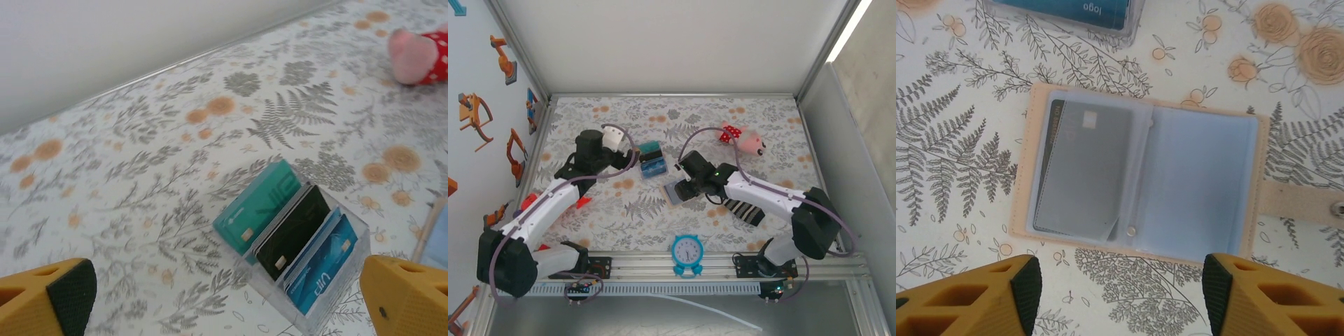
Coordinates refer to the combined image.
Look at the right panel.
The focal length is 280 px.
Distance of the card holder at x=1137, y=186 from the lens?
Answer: roughly 0.180 metres
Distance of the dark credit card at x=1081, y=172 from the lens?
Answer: roughly 0.181 metres
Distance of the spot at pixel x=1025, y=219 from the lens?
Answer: roughly 0.180 metres
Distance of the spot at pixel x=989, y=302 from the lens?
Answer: roughly 0.062 metres
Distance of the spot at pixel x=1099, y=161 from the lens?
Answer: roughly 0.180 metres
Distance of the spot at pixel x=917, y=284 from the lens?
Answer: roughly 0.188 metres
